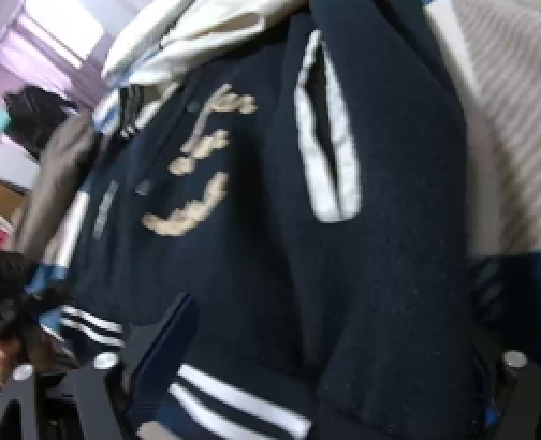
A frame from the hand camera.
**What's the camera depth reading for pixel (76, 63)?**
about 365.3 cm

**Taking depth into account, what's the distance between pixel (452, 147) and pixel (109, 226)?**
about 32.2 cm

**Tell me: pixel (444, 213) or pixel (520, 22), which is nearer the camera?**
pixel (444, 213)

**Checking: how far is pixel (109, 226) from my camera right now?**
about 31.3 cm

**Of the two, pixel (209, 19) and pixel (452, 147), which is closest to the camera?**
pixel (452, 147)

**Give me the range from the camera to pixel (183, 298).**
about 10.6 cm

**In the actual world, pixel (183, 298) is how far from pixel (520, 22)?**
about 21.3 cm

